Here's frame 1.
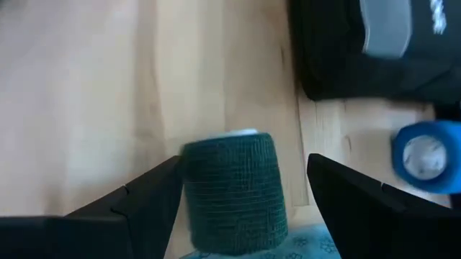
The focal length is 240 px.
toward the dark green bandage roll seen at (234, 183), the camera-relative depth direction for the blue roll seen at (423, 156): closer
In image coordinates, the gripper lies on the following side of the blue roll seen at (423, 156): left.
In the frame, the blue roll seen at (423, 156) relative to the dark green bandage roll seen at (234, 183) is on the right.
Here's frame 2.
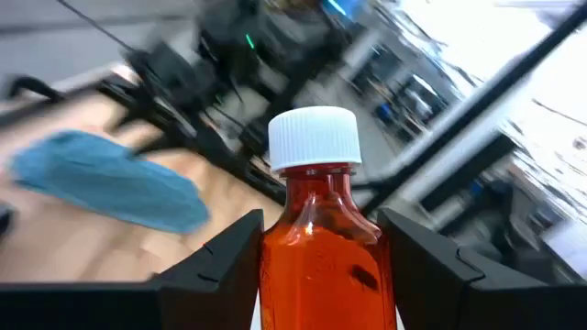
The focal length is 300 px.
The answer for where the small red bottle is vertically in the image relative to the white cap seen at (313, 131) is down.
